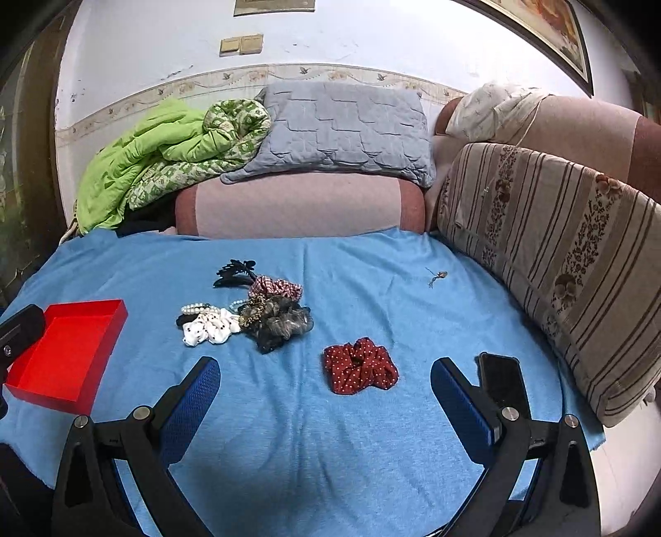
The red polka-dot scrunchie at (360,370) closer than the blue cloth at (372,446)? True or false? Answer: False
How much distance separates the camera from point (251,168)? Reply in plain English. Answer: Measured from the camera, point (251,168) is 64.9cm away.
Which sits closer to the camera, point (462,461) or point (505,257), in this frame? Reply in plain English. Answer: Of the two, point (462,461) and point (505,257), the one nearest the camera is point (462,461).
